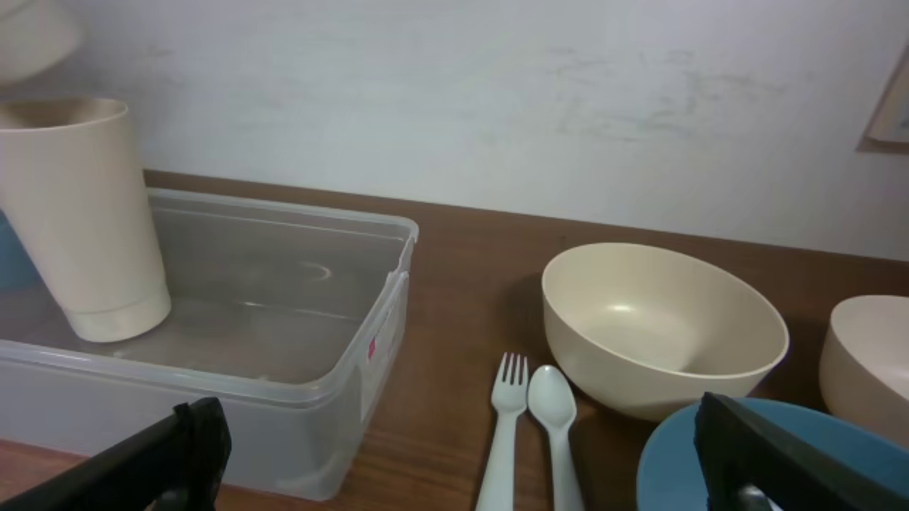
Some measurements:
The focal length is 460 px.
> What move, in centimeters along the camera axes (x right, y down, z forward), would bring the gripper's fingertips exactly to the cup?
-24.7, -6.2, 21.4
